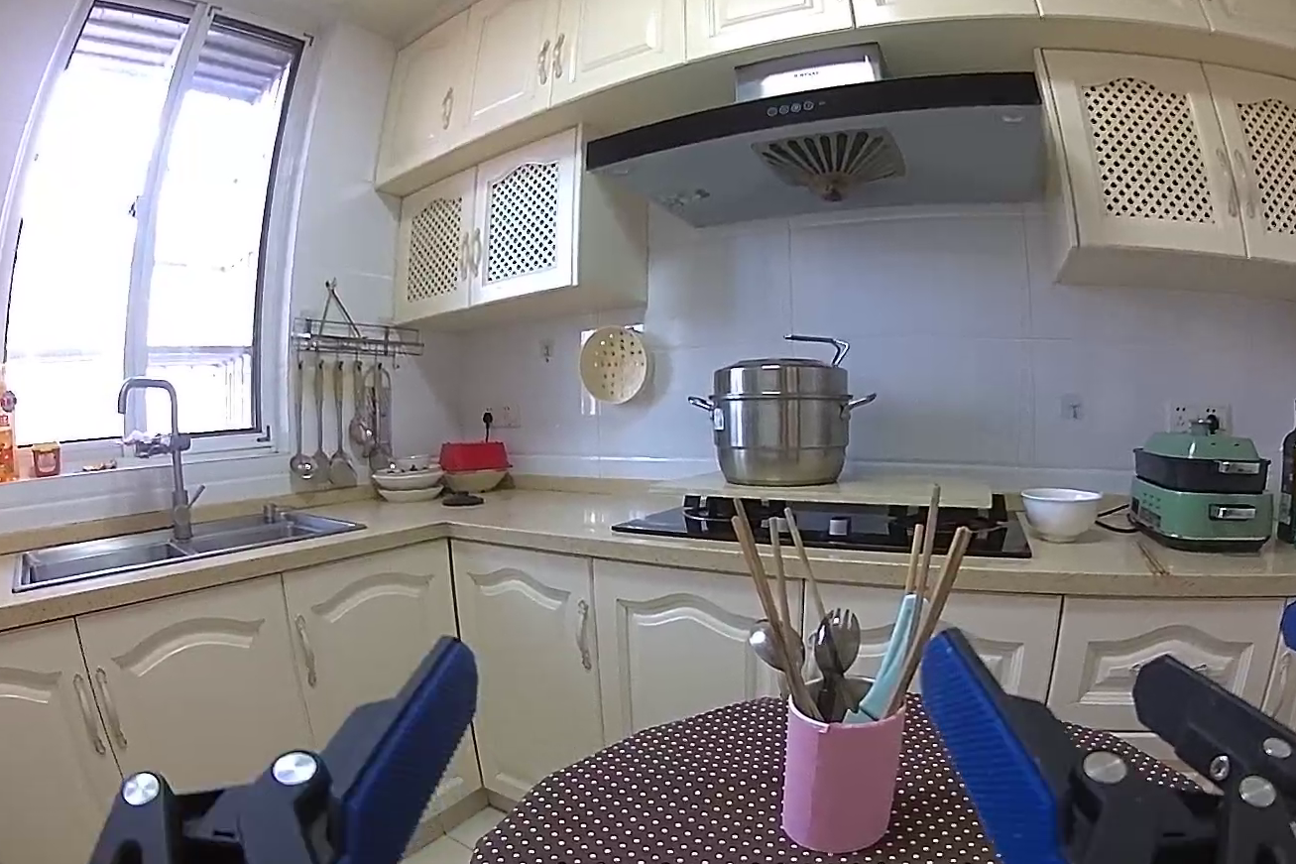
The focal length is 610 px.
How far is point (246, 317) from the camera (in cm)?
137.6
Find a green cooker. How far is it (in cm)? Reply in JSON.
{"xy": [1202, 500], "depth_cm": 74.0}
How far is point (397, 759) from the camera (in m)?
0.082
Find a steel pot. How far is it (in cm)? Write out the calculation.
Position in the image: (778, 426)
Edge pixels: (716, 452), (848, 392)
Size in pixels = sqrt((848 - 716)^2 + (452 - 392)^2) = 145 px
True size ≈ 28.9 cm
Distance = focal length * true size / size in pixels = 610 * 28.9 / 145 = 121.6 cm
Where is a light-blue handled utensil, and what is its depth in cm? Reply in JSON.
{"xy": [888, 664], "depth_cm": 39.5}
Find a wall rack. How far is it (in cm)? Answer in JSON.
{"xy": [353, 344], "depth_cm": 160.5}
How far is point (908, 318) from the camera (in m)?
1.361
